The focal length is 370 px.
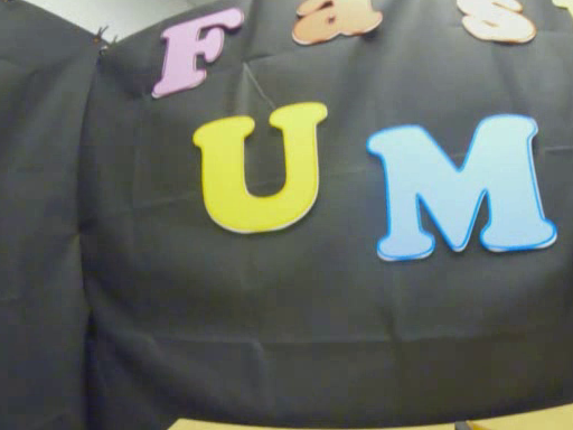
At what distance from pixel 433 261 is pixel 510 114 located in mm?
362

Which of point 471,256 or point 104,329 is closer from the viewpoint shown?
point 471,256

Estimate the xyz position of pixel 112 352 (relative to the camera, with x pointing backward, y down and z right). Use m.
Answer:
(-0.829, 0.385, -0.494)

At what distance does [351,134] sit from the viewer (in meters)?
0.67

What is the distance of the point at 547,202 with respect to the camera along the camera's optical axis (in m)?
0.53

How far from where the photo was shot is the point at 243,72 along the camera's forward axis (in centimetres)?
76.5

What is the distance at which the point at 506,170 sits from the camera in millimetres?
559

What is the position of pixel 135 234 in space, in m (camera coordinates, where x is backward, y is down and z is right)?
(-0.814, 0.039, -0.365)

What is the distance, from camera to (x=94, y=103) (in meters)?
0.93

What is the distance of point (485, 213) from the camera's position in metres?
0.57

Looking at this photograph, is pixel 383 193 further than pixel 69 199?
No

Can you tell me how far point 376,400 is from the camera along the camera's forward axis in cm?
59.6

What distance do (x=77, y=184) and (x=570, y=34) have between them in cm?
129.7

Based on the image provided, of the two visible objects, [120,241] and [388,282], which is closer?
[388,282]

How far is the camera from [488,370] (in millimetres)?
538

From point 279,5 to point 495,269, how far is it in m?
0.85

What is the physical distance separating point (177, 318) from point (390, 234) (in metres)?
0.51

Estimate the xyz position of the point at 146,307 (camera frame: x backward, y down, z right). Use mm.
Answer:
(-795, 233, -347)

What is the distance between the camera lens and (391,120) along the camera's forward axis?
2.087 feet

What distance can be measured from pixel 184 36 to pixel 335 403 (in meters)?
1.06

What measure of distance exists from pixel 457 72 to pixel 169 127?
64.8 cm
